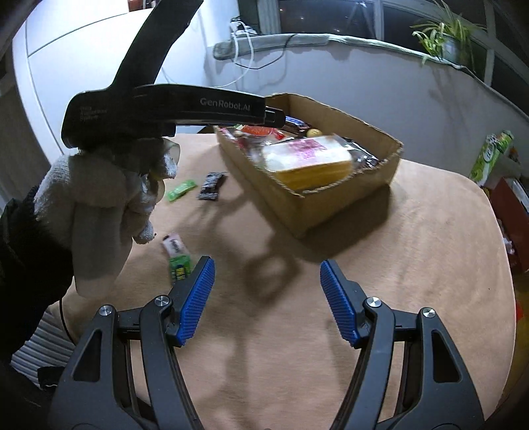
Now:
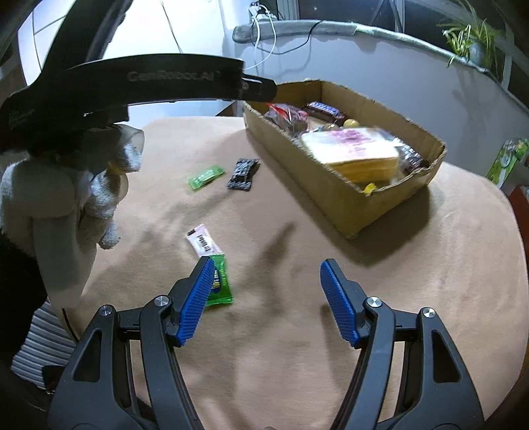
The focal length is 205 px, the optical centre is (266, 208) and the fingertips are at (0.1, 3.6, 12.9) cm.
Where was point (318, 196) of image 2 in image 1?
[272, 201]
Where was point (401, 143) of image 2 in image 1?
[357, 147]
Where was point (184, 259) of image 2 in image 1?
[160, 260]
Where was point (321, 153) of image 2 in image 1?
[275, 162]
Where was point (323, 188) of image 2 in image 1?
[272, 194]
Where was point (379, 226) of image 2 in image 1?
[332, 226]
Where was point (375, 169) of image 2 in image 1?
[325, 173]
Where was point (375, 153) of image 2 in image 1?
[326, 159]
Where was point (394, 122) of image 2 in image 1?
[353, 127]
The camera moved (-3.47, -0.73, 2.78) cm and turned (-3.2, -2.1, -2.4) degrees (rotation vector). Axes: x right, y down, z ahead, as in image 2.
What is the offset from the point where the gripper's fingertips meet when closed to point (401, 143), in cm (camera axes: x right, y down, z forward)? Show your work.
Same point in image 1: (357, 147)
Lens distortion: too large to triangulate
Estimated depth ≈ 19.0 cm
Right of the camera ≈ 15.7 cm
Down from the camera ≈ -7.6 cm
Offset = (right, down, depth) − fingertips = (15.7, -7.6, 19.0) − (0.1, 3.6, 12.9) = (15.6, -11.2, 6.1) cm
Would the fingertips close on that exact spot? no
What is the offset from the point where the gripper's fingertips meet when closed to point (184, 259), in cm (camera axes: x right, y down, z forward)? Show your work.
Same point in image 1: (160, 260)
Lens distortion: too large to triangulate
Estimated depth ≈ 17.9 cm
Right of the camera ≈ -7.8 cm
Down from the camera ≈ 4.8 cm
Offset = (right, down, depth) − fingertips = (-7.8, 4.8, 17.9) − (0.1, 3.6, 12.9) = (-7.9, 1.2, 5.0) cm
Would the fingertips close on that exact spot? no
